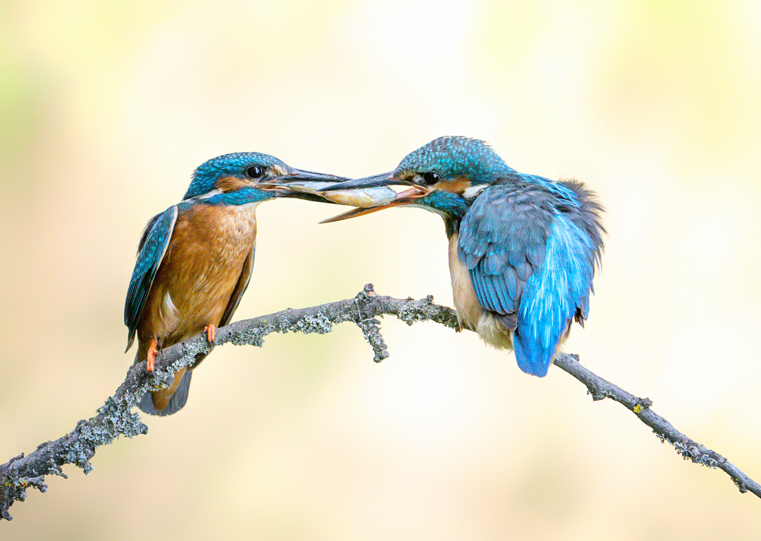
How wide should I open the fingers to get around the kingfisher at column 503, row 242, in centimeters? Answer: 7.2 cm
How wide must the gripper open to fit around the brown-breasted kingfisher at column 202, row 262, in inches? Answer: 2.2 in
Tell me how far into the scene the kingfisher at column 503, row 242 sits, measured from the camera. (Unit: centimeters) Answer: 36.0 cm
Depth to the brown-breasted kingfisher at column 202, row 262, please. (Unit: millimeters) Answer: 401 mm
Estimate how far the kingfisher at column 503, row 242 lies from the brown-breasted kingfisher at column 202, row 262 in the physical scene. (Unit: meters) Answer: 0.145 m
